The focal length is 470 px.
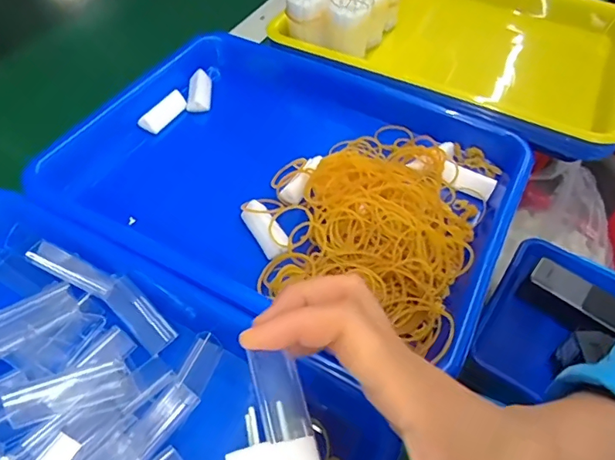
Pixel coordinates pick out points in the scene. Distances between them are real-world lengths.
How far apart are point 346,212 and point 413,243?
4.9cm

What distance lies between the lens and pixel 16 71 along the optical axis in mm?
1276

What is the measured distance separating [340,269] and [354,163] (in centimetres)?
8.5

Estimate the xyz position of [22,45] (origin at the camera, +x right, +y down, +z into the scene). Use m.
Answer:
(-0.782, -0.505, 1.289)

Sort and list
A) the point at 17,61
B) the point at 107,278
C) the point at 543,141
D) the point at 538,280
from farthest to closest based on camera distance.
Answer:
the point at 17,61 > the point at 538,280 > the point at 543,141 > the point at 107,278

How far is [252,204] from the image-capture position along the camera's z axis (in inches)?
13.44

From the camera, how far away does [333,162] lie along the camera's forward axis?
1.142 ft

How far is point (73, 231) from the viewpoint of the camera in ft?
1.04

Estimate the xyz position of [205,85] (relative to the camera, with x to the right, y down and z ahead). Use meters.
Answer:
(-0.095, -0.134, 0.435)

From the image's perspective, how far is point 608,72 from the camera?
58.2 centimetres

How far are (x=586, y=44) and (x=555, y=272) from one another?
0.29 metres

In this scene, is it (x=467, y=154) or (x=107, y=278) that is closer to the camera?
(x=107, y=278)

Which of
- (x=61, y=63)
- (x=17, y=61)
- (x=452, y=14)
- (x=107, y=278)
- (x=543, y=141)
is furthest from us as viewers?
(x=61, y=63)

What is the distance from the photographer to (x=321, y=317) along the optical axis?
18.6cm

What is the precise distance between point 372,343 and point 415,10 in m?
0.52

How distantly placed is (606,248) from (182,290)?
44.25 inches

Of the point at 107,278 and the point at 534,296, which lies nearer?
the point at 107,278

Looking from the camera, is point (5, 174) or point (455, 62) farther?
point (5, 174)

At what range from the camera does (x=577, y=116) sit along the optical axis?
66.4 cm

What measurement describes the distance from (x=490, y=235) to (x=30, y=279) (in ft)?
1.06

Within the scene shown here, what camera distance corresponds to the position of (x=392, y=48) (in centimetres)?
63.9

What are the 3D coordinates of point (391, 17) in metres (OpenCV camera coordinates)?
(0.085, -0.215, 0.475)

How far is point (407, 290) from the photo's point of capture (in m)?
0.30
